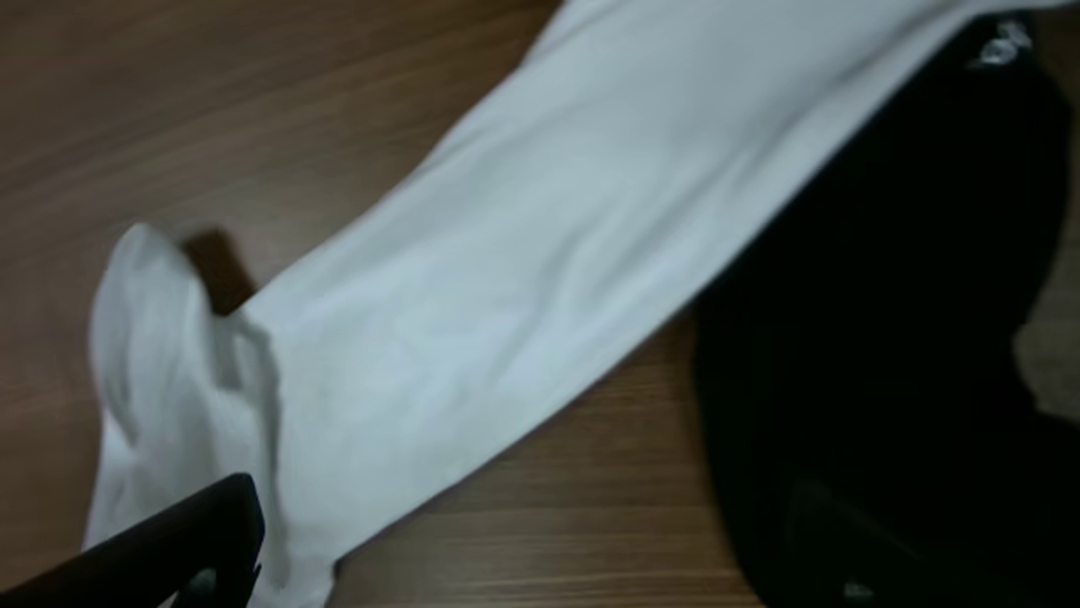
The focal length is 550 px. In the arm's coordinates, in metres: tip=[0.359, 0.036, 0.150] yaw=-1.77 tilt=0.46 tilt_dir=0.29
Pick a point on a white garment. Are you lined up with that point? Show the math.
White garment: at (601, 184)
Where the gripper would land: (614, 369)
Error right in the picture ≈ -0.001 m
Error up in the picture ≈ 0.077 m
Picture right, in the arm's axes = (cos(yaw), sin(yaw)) = (cos(-1.77), sin(-1.77)) = (-0.198, -0.980)
Picture up, in the arm's axes = (-sin(yaw), cos(yaw)) = (0.980, -0.198)
Move = error right × picture right + error up × picture up = -0.001 × (-0.198, -0.980) + 0.077 × (0.980, -0.198) = (0.076, -0.014) m
Goal = tip + move = (0.359, 0.036) + (0.076, -0.014) = (0.435, 0.022) m
Length of the move = √(0.076² + (-0.014)²) = 0.077 m
Lined up (within 0.02 m)? 0.077 ≥ 0.02, so no
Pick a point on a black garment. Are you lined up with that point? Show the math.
Black garment: at (898, 472)
Where the gripper would land: (614, 369)
Error right in the picture ≈ 0.116 m
Error up in the picture ≈ -0.036 m
Picture right, in the arm's axes = (cos(yaw), sin(yaw)) = (cos(-1.77), sin(-1.77)) = (-0.198, -0.980)
Picture up, in the arm's axes = (-sin(yaw), cos(yaw)) = (0.980, -0.198)
Move = error right × picture right + error up × picture up = 0.116 × (-0.198, -0.980) + (-0.036) × (0.980, -0.198) = (-0.058, -0.107) m
Goal = tip + move = (0.359, 0.036) + (-0.058, -0.107) = (0.301, -0.071) m
Length of the move = √((-0.058)² + (-0.107)²) = 0.122 m
Lined up (within 0.02 m)? 0.122 ≥ 0.02, so no
